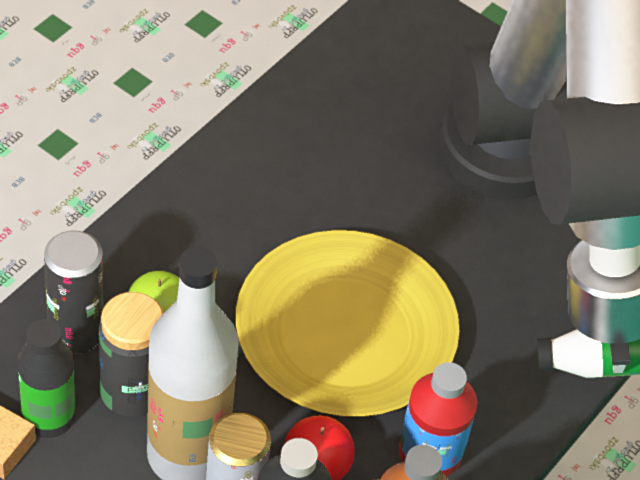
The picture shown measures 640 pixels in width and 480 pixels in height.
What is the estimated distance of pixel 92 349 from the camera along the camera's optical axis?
181.0 cm

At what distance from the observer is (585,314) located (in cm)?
163.9

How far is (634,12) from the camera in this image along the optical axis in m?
1.53

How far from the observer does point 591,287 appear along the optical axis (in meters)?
1.62

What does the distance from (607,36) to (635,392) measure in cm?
135.6

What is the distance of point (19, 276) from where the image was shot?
284.0cm

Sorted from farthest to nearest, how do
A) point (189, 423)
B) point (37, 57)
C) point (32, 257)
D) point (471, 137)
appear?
point (37, 57)
point (32, 257)
point (471, 137)
point (189, 423)

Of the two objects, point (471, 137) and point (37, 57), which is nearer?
point (471, 137)

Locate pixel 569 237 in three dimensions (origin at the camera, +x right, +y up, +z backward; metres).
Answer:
(0.258, 0.003, -1.941)

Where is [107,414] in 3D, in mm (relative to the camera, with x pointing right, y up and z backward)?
(-200, -164, -1768)

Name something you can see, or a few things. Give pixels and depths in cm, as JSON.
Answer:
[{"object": "plate", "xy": [345, 322], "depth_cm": 184.9}, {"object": "jar", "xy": [126, 351], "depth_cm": 168.0}]

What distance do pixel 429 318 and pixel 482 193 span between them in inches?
7.02

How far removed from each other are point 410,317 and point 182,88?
1.31 metres

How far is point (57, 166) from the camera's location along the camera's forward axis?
297.2 centimetres

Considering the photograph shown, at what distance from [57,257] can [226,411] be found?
213 millimetres

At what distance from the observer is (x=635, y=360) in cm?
169.2

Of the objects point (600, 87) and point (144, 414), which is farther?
point (144, 414)

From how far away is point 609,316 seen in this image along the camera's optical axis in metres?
1.62
